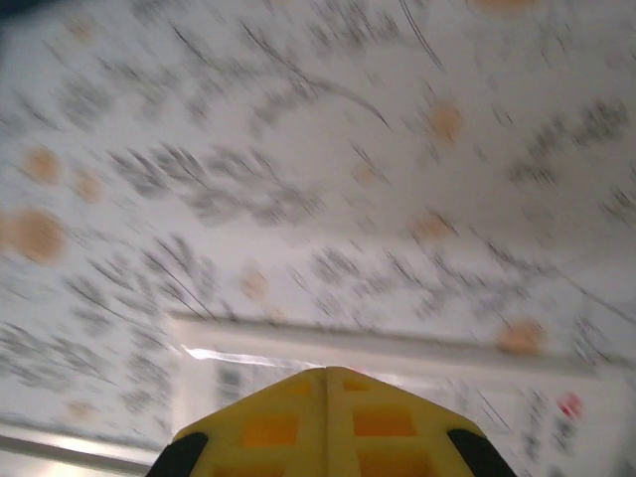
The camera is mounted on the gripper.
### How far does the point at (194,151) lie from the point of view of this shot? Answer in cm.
18.6 centimeters

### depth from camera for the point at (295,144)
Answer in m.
0.179 meters

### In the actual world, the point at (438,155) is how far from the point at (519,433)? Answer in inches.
5.4 inches

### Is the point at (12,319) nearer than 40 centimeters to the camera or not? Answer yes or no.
Yes

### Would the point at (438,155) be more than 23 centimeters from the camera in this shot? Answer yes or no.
No

